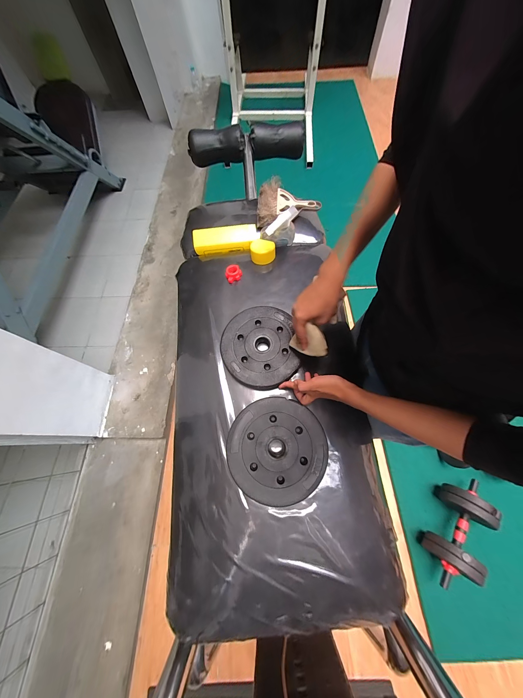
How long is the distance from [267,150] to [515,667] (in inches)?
84.13

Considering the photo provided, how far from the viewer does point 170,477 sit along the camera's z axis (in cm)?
102.1

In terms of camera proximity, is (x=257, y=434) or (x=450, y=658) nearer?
(x=257, y=434)

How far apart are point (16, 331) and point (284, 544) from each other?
1.596m

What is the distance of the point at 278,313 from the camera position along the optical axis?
53.4 centimetres

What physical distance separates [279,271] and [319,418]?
1.257ft

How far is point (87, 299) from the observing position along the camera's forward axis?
1.686 meters

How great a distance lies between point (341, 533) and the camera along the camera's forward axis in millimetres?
436

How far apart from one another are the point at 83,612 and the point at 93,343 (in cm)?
137.9

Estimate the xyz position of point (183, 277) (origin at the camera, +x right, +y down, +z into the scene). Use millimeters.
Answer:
(-217, -197, 647)

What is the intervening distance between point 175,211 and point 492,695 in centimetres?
261.7

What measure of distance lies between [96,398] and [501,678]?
1817 millimetres

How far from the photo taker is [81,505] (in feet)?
3.087

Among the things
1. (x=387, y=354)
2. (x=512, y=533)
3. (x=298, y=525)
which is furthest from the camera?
(x=512, y=533)

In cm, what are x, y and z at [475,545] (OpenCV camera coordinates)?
(89.1, 81.7, 97.2)

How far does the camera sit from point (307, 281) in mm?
591

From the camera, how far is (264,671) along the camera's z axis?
53.9 cm

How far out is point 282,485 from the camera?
42.6 centimetres

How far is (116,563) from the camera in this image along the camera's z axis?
2.966 feet

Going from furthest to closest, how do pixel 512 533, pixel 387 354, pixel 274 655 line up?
pixel 512 533
pixel 274 655
pixel 387 354

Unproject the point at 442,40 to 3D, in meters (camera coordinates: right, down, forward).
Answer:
(0.129, -0.221, 0.167)

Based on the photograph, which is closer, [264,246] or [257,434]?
[257,434]

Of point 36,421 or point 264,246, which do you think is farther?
point 36,421
